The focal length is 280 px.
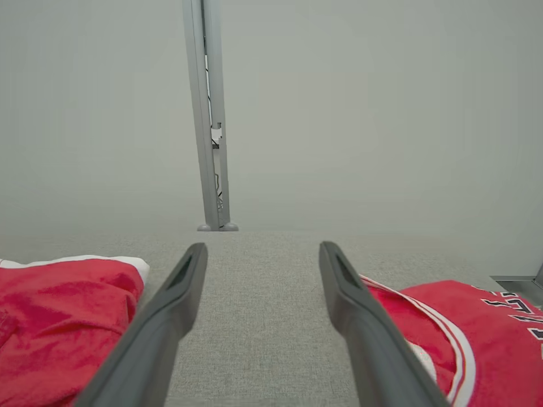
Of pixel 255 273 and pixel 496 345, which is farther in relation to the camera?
pixel 255 273

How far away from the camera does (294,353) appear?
23.2 centimetres

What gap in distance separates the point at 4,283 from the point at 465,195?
931mm

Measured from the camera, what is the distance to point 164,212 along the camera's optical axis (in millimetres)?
747

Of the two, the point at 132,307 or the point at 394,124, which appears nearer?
the point at 132,307

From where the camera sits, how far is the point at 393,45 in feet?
2.149

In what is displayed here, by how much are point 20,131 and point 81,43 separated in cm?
27.5

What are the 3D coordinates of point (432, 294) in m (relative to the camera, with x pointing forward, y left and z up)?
(0.281, -0.163, -0.093)

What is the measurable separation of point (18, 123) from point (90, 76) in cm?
23.0

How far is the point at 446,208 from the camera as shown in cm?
77.2

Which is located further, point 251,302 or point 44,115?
point 44,115

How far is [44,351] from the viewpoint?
0.179 m

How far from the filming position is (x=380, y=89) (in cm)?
68.2

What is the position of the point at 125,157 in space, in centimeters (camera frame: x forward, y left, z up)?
(70.3, 37.3, 11.6)

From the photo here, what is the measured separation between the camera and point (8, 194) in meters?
0.715

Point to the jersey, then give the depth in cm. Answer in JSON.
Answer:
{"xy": [508, 339], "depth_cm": 22.0}

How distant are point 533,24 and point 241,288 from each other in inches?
33.47

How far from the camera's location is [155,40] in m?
0.635
